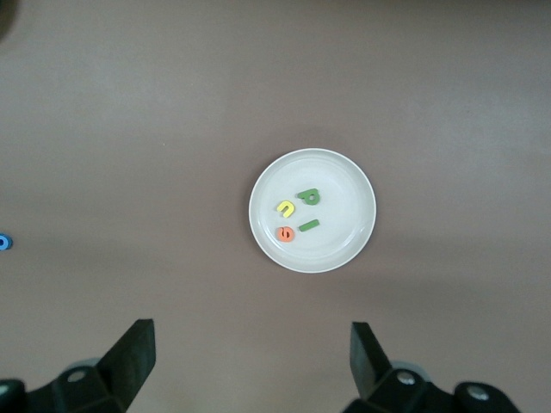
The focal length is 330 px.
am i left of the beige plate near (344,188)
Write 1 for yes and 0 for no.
1
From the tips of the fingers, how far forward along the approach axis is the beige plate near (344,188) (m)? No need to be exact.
0.37 meters
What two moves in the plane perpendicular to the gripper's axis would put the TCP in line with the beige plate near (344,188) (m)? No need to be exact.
0.12 meters to the right, 0.05 meters up
